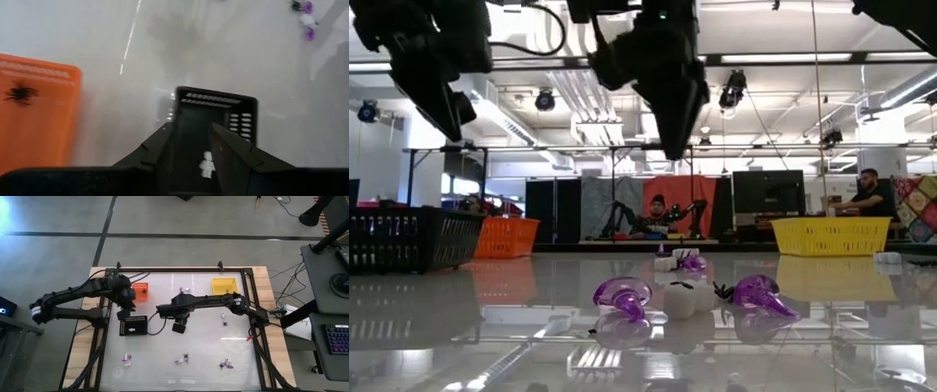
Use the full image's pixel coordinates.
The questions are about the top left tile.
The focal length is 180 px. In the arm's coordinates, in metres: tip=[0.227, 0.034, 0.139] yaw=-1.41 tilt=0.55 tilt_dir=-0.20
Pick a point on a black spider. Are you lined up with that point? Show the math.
Black spider: pixel (21, 93)
Where the gripper would land: (161, 129)
Offset right in the image ≈ -0.173 m
Offset up in the image ≈ 0.043 m
Image right, in the arm's axes = (cos(yaw), sin(yaw)) = (cos(-1.41), sin(-1.41)) = (0.160, -0.987)
Image up, in the arm's axes = (-sin(yaw), cos(yaw)) = (0.987, 0.160)
Move = offset right * image right + offset up * image up = -0.173 * (0.160, -0.987) + 0.043 * (0.987, 0.160) = (0.015, 0.178) m
Goal = tip + move = (0.227, 0.034) + (0.015, 0.178) = (0.242, 0.212) m
Length of the move = sqrt(0.015^2 + 0.178^2) = 0.179 m
Lined up (within 0.02 m)? 0.179 >= 0.02, so no
